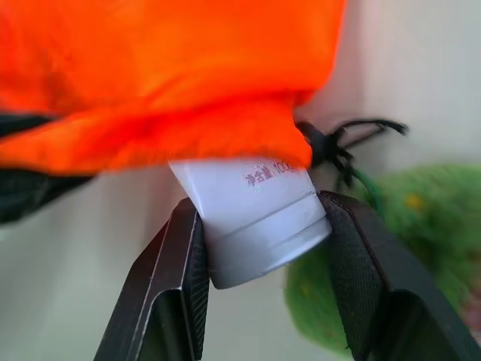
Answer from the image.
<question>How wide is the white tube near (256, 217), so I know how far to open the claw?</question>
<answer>roughly 3.3 centimeters</answer>
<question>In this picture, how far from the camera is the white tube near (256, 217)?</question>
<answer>roughly 7.8 centimeters</answer>
